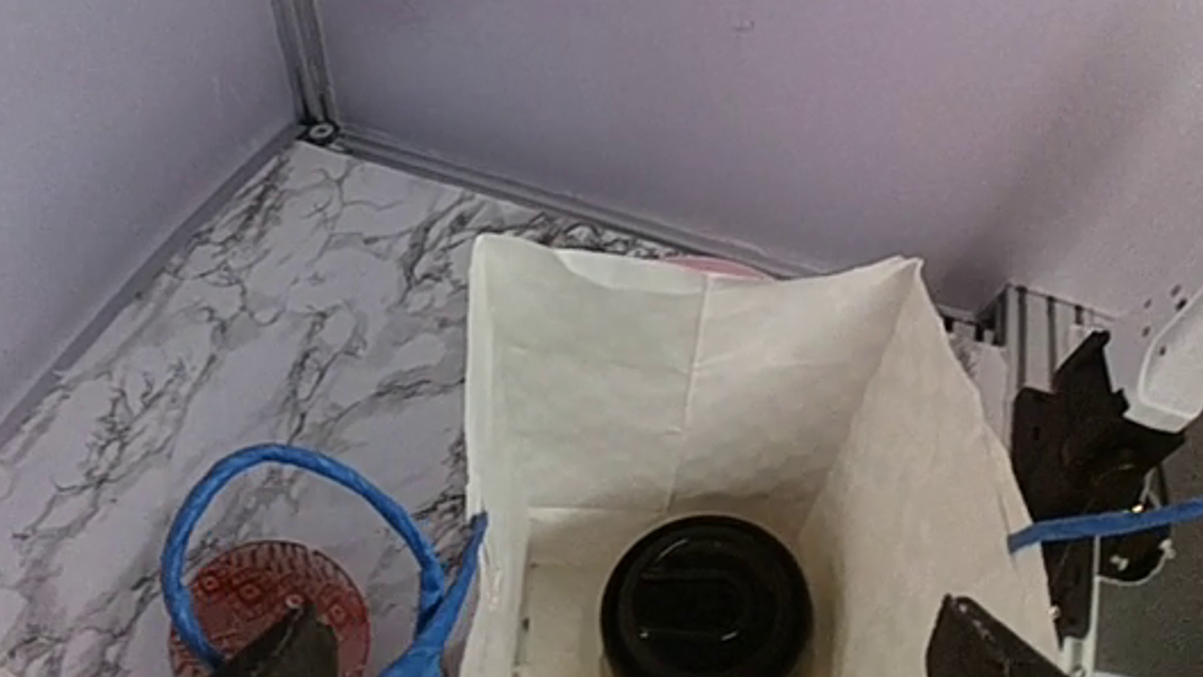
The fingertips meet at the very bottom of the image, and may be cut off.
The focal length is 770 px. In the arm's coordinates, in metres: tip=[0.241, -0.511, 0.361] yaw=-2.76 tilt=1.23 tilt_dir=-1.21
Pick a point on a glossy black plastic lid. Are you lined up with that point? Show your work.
Glossy black plastic lid: pixel (707, 602)
Where the gripper would land if lowered straight down: below the picture
Offset right in the picture ≈ 0.041 m
Offset up in the picture ≈ 0.081 m
Picture right, in the arm's axes = (cos(yaw), sin(yaw)) = (cos(-2.76), sin(-2.76)) = (-0.928, -0.372)
Picture up, in the arm's axes = (-sin(yaw), cos(yaw)) = (0.372, -0.928)
Move = offset right × picture right + offset up × picture up = 0.041 × (-0.928, -0.372) + 0.081 × (0.372, -0.928) = (-0.008, -0.090) m
Target = tip + move = (0.241, -0.511) + (-0.008, -0.090) = (0.233, -0.601) m
Length of the move = √((-0.008)² + (-0.090)²) = 0.090 m
Lined up (within 0.02 m)? 0.090 ≥ 0.02, so no
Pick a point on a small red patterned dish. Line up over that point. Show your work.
Small red patterned dish: pixel (247, 591)
Where the gripper would land if lowered straight down: below the picture
Offset right in the picture ≈ -0.210 m
Offset up in the picture ≈ 0.113 m
Picture right, in the arm's axes = (cos(yaw), sin(yaw)) = (cos(-2.76), sin(-2.76)) = (-0.928, -0.372)
Picture up, in the arm's axes = (-sin(yaw), cos(yaw)) = (0.372, -0.928)
Move = offset right × picture right + offset up × picture up = -0.210 × (-0.928, -0.372) + 0.113 × (0.372, -0.928) = (0.237, -0.027) m
Target = tip + move = (0.241, -0.511) + (0.237, -0.027) = (0.478, -0.538) m
Length of the move = √(0.237² + (-0.027)²) = 0.239 m
Lined up before the move (within 0.02 m)? 0.239 ≥ 0.02, so no
